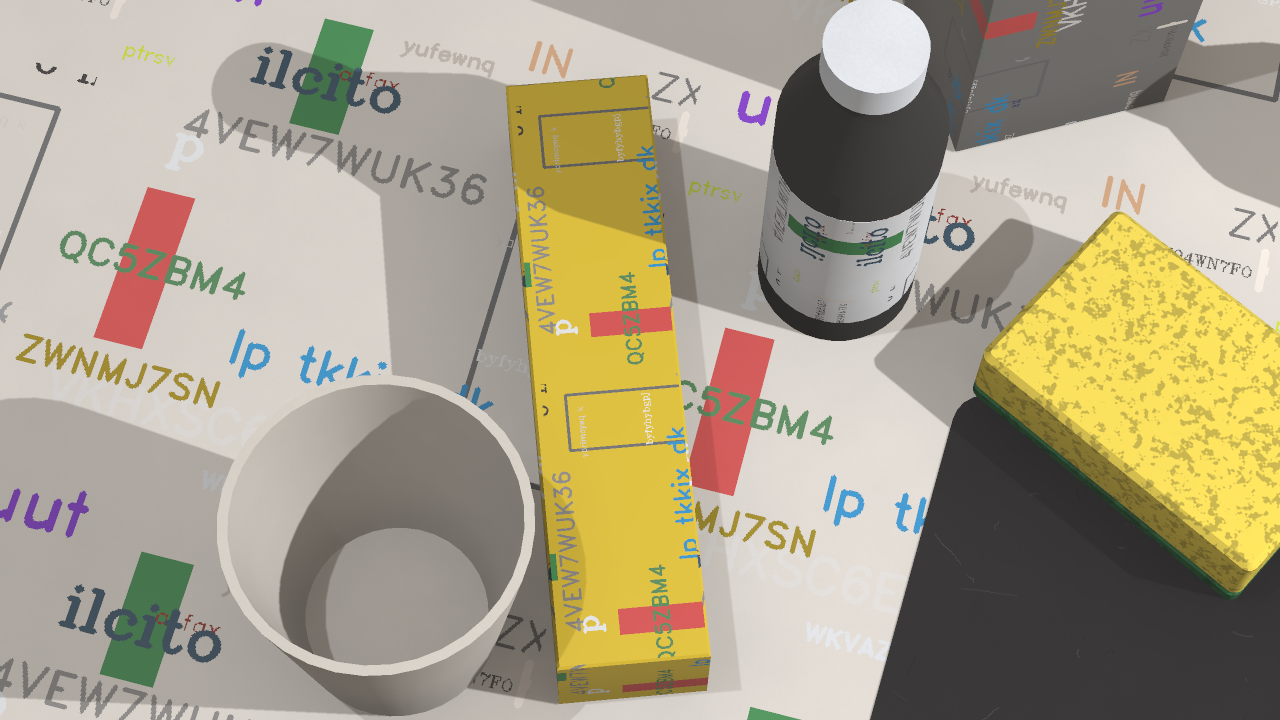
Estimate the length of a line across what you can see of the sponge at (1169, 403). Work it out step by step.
True size ≈ 7.4 cm
Endpoints: (1096, 492), (1247, 308)
Size in pixels = √((1247 - 1096)² + (492 - 308)²) = 238 px
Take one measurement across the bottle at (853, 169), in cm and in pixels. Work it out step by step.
True size ≈ 4.9 cm
Endpoints: (770, 158), (937, 180)
Size in pixels = √((937 - 770)² + (180 - 158)²) = 168 px
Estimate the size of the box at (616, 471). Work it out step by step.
True size ≈ 19.7 cm
Endpoints: (582, 80), (636, 696)
Size in pixels = √((636 - 582)² + (696 - 80)²) = 618 px
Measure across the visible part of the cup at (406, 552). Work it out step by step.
True size ≈ 9.0 cm
Endpoints: (260, 425), (499, 632)
Size in pixels = √((499 - 260)² + (632 - 425)²) = 316 px
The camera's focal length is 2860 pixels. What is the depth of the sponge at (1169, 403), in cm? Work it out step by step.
Distance from the camera = focal length · true size / size in pixels = 2860 · 7.4 / 238 = 88.9 cm
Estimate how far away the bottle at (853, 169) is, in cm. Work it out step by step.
Distance from the camera = focal length · true size / size in pixels = 2860 · 4.9 / 168 = 83.4 cm
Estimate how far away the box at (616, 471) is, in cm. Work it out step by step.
Distance from the camera = focal length · true size / size in pixels = 2860 · 19.7 / 618 = 91.2 cm
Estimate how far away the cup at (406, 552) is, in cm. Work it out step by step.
Distance from the camera = focal length · true size / size in pixels = 2860 · 9.0 / 316 = 81.5 cm
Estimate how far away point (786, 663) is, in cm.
88.1
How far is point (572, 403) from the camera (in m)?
0.87
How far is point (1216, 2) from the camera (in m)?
0.97
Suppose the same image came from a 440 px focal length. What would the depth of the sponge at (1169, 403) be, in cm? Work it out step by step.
Distance from the camera = focal length · true size / size in pixels = 440 · 7.4 / 238 = 13.7 cm
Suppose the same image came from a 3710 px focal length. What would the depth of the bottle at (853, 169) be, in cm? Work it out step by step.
Distance from the camera = focal length · true size / size in pixels = 3710 · 4.9 / 168 = 108.2 cm
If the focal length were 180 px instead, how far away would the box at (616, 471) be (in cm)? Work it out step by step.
Distance from the camera = focal length · true size / size in pixels = 180 · 19.7 / 618 = 5.7 cm
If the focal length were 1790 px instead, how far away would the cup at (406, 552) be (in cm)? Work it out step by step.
Distance from the camera = focal length · true size / size in pixels = 1790 · 9.0 / 316 = 51.0 cm
